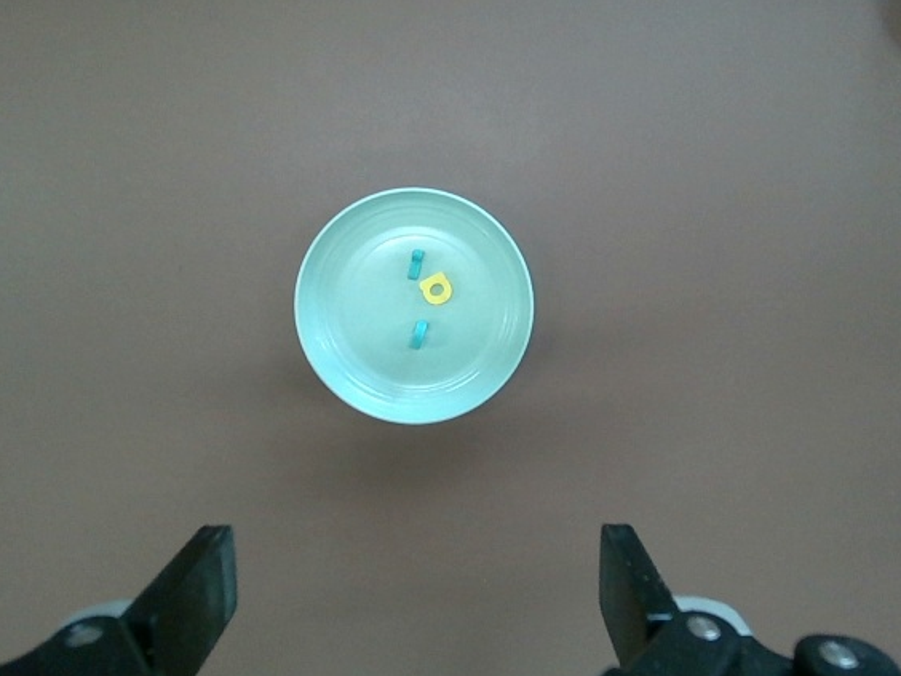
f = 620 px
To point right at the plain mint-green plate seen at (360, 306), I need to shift 75 millimeters to the left and 28 millimeters up.
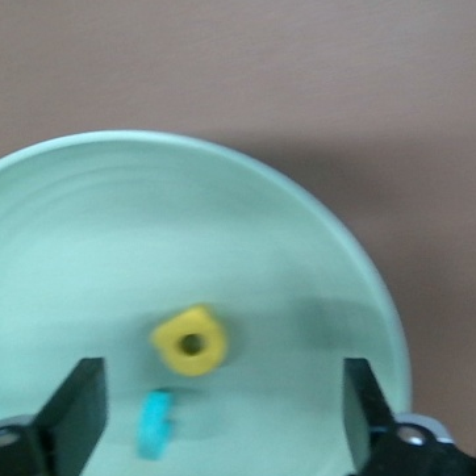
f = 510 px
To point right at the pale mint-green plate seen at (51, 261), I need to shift 70 millimeters to the left and 29 millimeters up.
